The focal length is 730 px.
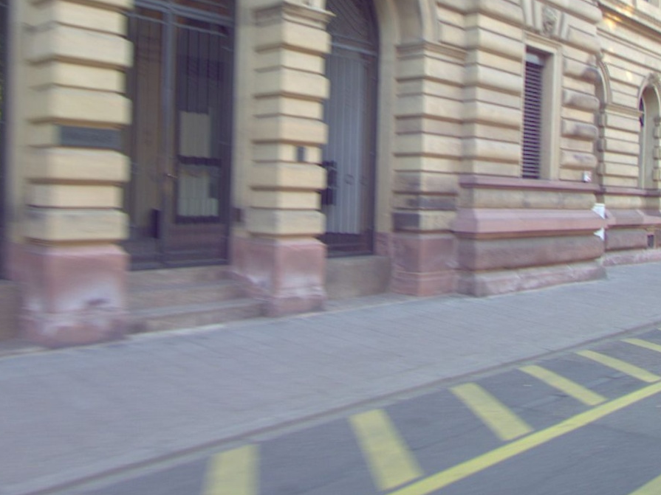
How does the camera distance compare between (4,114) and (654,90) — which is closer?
(4,114)

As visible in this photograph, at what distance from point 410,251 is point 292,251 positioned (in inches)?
103

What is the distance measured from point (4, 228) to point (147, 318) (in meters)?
1.62

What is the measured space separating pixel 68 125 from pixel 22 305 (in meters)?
1.70

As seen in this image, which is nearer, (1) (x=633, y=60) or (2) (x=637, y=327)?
(2) (x=637, y=327)

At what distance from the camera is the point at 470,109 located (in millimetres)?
11080

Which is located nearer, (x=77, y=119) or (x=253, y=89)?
(x=77, y=119)

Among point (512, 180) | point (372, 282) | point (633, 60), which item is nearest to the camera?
point (372, 282)

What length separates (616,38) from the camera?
53.9ft

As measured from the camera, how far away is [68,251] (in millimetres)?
6599

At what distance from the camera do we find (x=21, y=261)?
684 centimetres

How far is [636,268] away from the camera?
16.0 m

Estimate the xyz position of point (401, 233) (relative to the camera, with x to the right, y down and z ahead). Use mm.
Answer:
(1034, -207, 10871)

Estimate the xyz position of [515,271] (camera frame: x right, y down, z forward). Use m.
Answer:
(2.91, 0.36, 11.74)

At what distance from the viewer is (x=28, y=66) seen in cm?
676

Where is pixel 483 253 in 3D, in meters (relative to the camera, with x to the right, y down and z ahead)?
(2.25, 0.08, 11.00)

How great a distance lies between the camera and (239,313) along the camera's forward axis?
8.30 metres

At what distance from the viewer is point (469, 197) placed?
11188mm

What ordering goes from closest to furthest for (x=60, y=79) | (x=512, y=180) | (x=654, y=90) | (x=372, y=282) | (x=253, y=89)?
(x=60, y=79) < (x=253, y=89) < (x=372, y=282) < (x=512, y=180) < (x=654, y=90)

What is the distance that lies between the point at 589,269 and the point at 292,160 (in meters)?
7.27

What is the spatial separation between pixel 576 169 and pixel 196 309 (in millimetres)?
8425

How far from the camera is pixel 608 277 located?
547 inches

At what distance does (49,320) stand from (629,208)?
1447 cm
